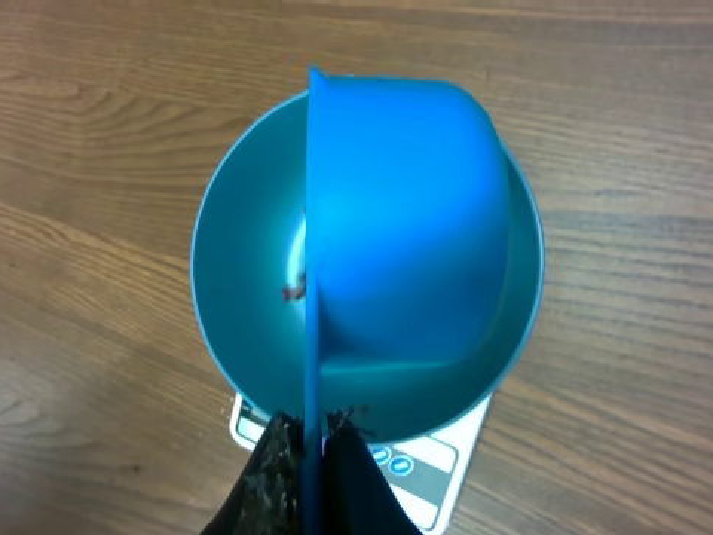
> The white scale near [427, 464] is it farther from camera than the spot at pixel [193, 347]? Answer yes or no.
No.
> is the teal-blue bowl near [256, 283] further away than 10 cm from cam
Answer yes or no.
Yes.
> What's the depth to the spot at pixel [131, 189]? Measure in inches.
About 15.2 in.
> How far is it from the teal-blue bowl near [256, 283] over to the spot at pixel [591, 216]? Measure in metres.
About 0.197 m.
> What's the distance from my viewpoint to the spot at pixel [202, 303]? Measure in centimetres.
About 24.3 cm.
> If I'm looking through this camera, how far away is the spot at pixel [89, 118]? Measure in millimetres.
About 406 mm.
